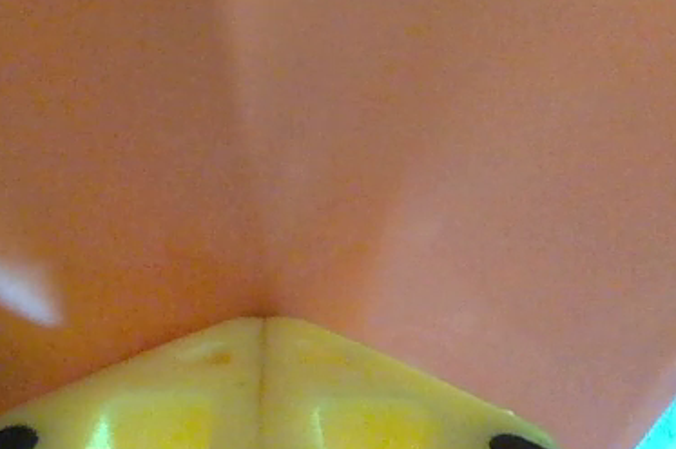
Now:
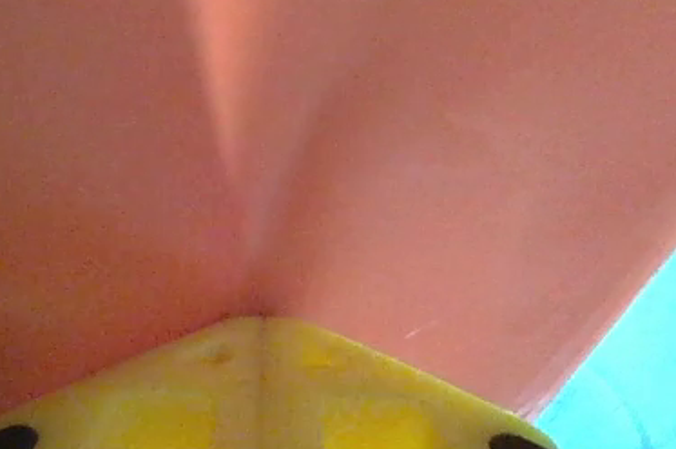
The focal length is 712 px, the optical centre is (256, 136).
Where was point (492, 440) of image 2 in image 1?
on the gripper
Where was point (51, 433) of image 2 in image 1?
on the gripper
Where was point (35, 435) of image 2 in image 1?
on the gripper
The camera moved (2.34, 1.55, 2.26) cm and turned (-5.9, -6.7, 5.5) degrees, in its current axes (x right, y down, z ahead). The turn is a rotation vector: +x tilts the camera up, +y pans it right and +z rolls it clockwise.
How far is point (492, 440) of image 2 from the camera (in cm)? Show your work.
In image 1: it moves with the camera, so can't triangulate
Depth by eye: about 6.3 cm
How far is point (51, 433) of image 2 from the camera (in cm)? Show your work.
In image 1: it moves with the camera, so can't triangulate
Depth by eye: about 6.4 cm
